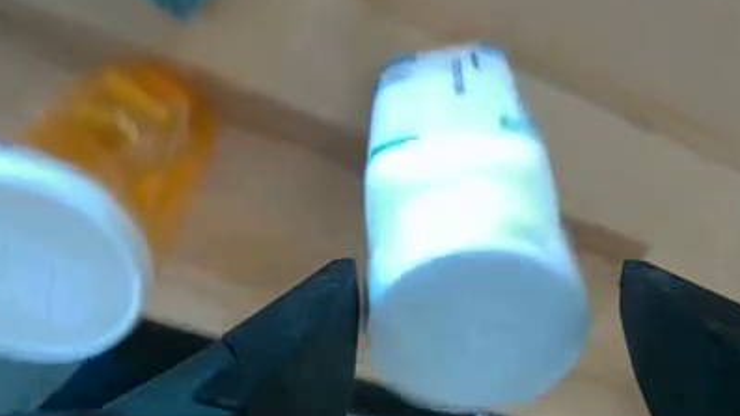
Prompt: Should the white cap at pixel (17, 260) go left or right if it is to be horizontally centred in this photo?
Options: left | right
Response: right

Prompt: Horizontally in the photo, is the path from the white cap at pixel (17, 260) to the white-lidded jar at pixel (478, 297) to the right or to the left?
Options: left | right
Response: right

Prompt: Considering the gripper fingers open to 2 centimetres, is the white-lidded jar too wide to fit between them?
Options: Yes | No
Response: Yes

